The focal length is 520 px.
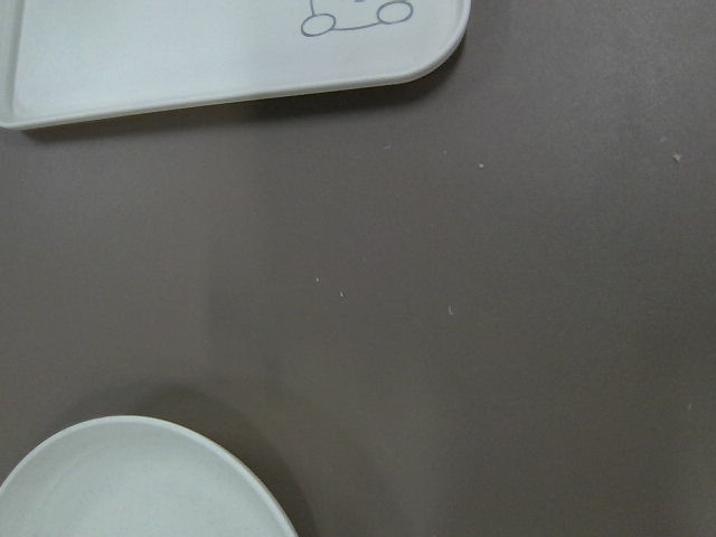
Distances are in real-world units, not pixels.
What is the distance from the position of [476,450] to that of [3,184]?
1.071ft

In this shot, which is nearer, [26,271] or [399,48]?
[399,48]

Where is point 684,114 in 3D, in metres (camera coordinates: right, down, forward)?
(0.136, -0.064, 0.216)

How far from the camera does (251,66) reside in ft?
0.92

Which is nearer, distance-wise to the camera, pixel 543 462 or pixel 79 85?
pixel 543 462

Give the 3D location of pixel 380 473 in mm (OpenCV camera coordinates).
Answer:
(10, 94, 235)

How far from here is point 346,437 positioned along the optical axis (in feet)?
0.79

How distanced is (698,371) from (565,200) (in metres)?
0.09

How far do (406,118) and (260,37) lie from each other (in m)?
0.10

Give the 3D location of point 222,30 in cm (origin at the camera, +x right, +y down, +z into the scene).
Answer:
(-7.7, -13.3, 29.1)

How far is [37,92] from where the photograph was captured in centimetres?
33.0

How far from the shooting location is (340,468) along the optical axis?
0.791 feet

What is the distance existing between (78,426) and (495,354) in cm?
20.6

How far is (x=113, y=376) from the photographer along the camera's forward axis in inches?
11.27

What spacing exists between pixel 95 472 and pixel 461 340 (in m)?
0.20

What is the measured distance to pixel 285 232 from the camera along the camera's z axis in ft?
0.87

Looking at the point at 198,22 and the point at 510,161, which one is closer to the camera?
the point at 510,161

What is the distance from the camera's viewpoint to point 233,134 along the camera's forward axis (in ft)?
0.93

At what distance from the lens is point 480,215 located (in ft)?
0.77

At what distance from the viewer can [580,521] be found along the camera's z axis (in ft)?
0.68

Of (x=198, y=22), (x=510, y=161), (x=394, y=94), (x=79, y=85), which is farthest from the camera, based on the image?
(x=79, y=85)

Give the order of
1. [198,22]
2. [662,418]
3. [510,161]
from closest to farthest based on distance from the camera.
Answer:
[662,418] → [510,161] → [198,22]

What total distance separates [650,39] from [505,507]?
0.21m
